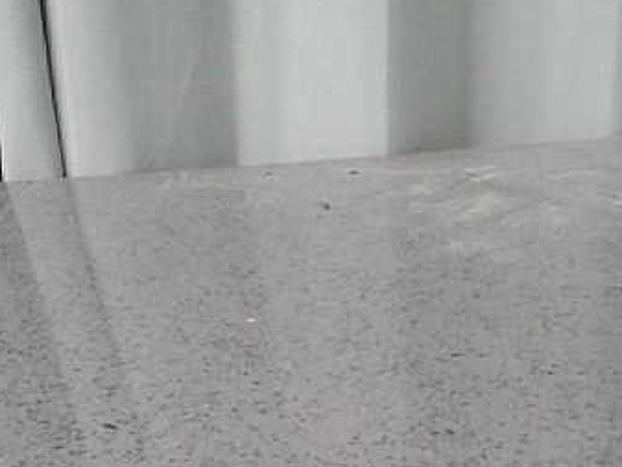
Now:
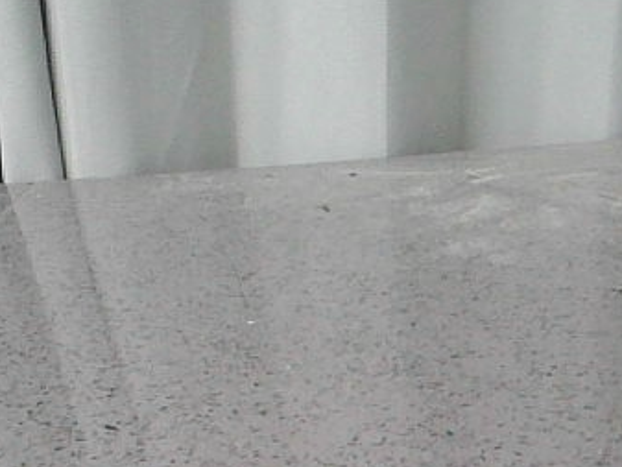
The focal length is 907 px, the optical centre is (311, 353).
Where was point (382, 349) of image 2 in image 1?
[383, 348]
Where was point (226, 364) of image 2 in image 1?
[225, 363]
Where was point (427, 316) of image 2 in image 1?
[427, 314]
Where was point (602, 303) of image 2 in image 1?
[603, 301]
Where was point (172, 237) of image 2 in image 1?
[172, 235]
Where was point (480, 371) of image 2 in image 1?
[481, 370]
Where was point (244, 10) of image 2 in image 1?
[244, 7]
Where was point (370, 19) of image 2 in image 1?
[370, 17]
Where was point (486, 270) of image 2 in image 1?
[487, 268]
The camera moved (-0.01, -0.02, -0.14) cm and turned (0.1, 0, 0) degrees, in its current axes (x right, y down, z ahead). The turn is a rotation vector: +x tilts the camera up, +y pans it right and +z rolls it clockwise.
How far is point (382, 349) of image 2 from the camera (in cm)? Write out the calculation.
Same point in image 1: (383, 348)
Lens distortion: small
Corrected for the turn = (383, 348) rotated by (-0.1, 0, 0) degrees = (383, 350)
Shift in x = 383 - 382 = 1 px, too small to triangulate
Depth: about 36.8 cm
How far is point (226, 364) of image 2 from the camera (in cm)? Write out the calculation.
Same point in image 1: (225, 363)
Lens distortion: small
Corrected for the turn = (225, 363) rotated by (-0.1, 0, 0) degrees = (225, 365)
Shift in x = 225 - 226 = -1 px, too small to triangulate
Depth: about 36.6 cm
